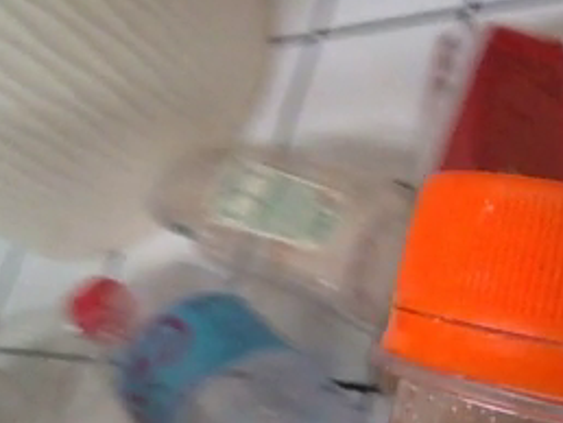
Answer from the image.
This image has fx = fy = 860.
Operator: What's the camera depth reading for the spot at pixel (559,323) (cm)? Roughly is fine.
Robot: 6
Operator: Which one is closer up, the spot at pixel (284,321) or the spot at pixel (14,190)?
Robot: spot at pixel (284,321)
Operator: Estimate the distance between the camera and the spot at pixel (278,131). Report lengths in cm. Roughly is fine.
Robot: 48
